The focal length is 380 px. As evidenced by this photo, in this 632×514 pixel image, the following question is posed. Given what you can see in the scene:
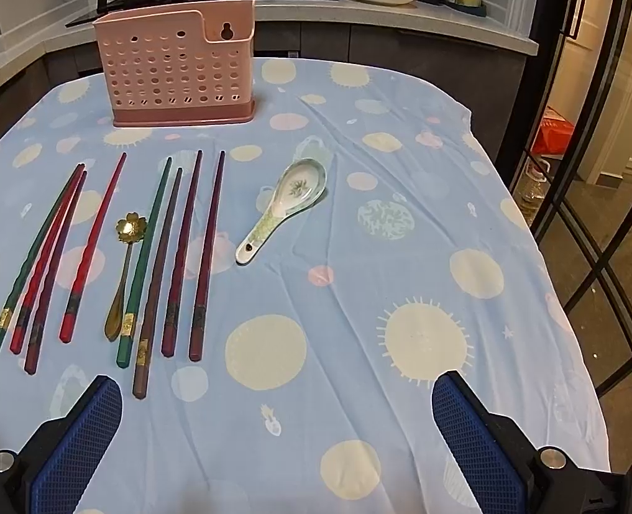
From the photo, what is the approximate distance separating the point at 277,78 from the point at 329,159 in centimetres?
22.9

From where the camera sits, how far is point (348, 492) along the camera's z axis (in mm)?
181

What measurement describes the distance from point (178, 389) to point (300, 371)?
0.076 m

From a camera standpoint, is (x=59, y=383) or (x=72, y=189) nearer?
(x=59, y=383)

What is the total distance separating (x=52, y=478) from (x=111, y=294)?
0.722 feet

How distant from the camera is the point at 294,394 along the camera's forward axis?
0.722 feet

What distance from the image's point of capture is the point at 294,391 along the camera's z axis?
0.221 metres

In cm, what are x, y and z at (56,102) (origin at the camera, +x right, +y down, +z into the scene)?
(-41.9, -26.2, 49.2)

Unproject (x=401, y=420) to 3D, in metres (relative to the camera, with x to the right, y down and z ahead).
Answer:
(0.053, 0.096, 0.212)

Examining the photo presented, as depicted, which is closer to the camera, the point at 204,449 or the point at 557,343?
the point at 204,449

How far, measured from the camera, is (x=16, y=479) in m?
0.052

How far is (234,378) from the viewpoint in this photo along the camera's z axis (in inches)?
8.80

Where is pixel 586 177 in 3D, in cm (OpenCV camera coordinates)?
(167.4, -49.8, 190.4)

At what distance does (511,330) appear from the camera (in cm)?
26.4

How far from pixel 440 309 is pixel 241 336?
14.4cm

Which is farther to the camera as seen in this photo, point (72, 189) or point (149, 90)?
point (149, 90)

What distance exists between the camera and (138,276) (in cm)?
26.6

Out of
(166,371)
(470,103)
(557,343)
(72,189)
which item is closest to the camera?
(166,371)

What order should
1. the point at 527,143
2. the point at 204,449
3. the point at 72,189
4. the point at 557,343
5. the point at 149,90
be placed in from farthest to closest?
the point at 527,143 > the point at 149,90 > the point at 72,189 > the point at 557,343 > the point at 204,449

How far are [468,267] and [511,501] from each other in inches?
10.16

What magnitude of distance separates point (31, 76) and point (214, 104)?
710 mm

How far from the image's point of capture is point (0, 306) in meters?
0.235

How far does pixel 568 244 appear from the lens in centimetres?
146.4
